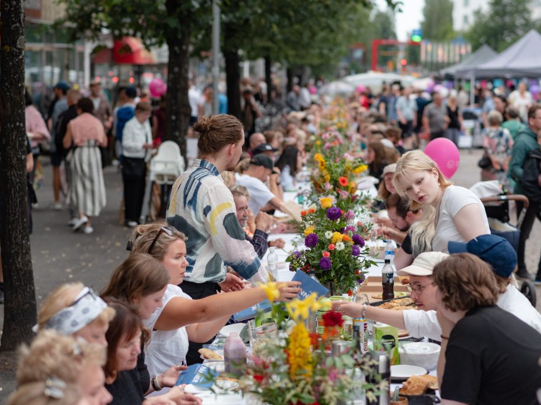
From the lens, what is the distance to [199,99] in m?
22.2

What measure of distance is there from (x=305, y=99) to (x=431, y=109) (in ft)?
44.7

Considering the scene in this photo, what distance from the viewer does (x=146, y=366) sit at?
13.3ft

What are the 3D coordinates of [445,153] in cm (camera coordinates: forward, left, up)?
(667, -137, 39)

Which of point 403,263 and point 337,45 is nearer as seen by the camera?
point 403,263

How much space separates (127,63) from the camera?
2676 centimetres

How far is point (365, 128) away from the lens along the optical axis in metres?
15.0

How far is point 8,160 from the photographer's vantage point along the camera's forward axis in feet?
21.4

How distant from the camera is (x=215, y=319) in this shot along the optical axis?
404 cm

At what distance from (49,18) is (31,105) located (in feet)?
37.1

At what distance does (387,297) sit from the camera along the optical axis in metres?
5.46

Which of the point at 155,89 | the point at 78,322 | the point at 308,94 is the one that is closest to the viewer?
the point at 78,322

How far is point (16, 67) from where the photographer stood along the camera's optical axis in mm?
6475

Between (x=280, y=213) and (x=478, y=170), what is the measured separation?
12863mm

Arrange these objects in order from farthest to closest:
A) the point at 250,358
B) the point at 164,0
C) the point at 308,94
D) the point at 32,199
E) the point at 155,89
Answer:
the point at 308,94, the point at 155,89, the point at 164,0, the point at 32,199, the point at 250,358

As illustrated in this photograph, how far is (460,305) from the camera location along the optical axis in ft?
11.2

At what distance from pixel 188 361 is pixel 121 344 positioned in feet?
4.66

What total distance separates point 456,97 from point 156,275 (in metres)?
20.6

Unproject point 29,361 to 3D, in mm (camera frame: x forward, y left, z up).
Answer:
(2533, 715, -473)

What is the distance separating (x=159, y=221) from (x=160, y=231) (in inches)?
20.6

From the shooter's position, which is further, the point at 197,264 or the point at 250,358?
the point at 197,264

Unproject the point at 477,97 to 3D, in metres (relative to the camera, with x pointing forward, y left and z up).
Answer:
(37.32, -9.05, 4.61)

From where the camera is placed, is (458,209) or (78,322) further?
(458,209)
